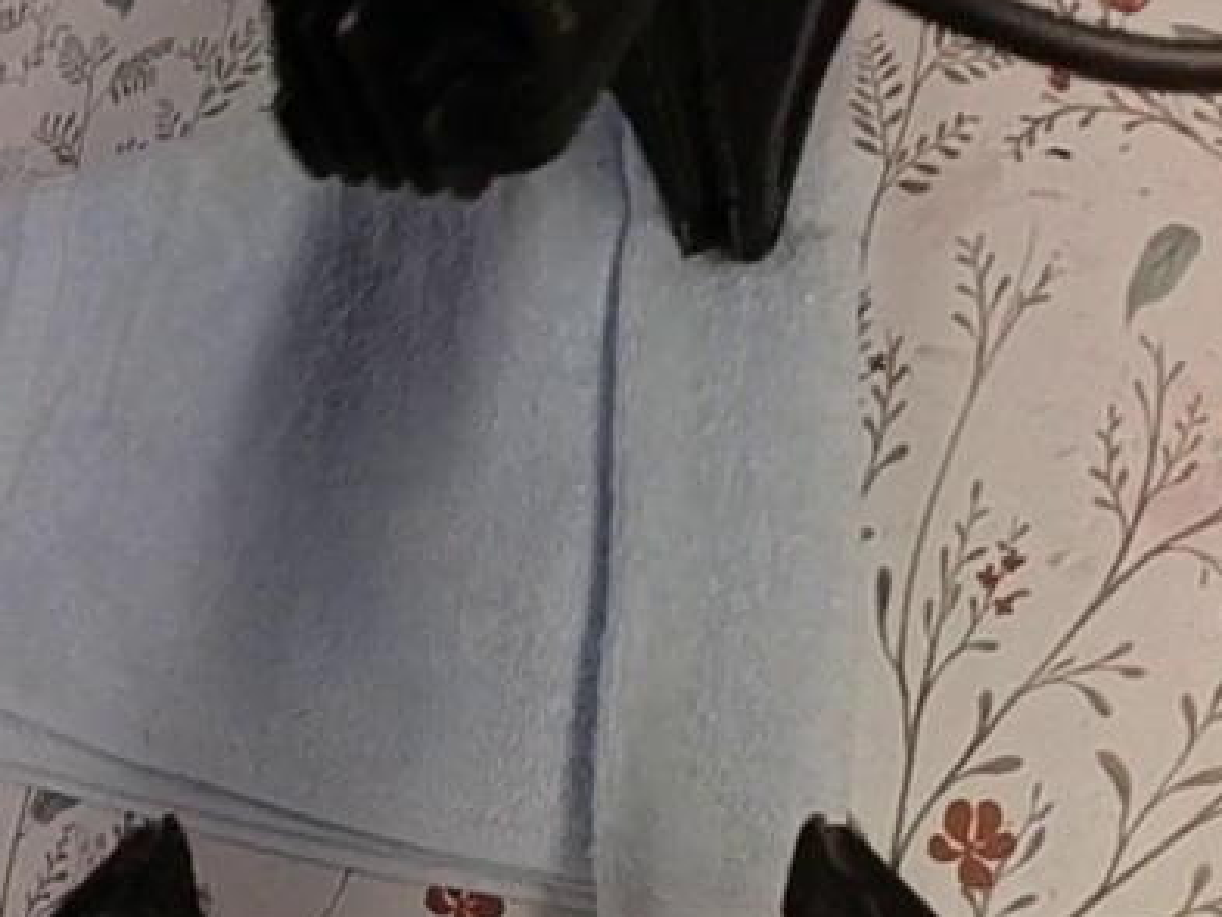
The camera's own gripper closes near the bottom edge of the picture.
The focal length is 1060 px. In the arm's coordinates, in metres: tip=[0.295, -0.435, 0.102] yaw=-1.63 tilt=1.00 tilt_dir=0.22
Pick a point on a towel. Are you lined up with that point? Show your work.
Towel: pixel (265, 498)
Spot straight below the gripper: (703, 870)
Gap right in the picture: about -0.098 m
Gap up in the picture: about 0.085 m
Picture right, in the arm's axes = (cos(yaw), sin(yaw)) = (cos(-1.63), sin(-1.63)) = (-0.059, -0.998)
Picture up, in the arm's axes = (-sin(yaw), cos(yaw)) = (0.998, -0.059)
Move = gap right * picture right + gap up * picture up = -0.098 * (-0.059, -0.998) + 0.085 * (0.998, -0.059) = (0.091, 0.093) m
Goal = tip + move = (0.295, -0.435) + (0.091, 0.093) = (0.386, -0.342) m
Length of the move = sqrt(0.091^2 + 0.093^2) = 0.130 m
Lined up (within 0.02 m)? 0.130 >= 0.02, so no
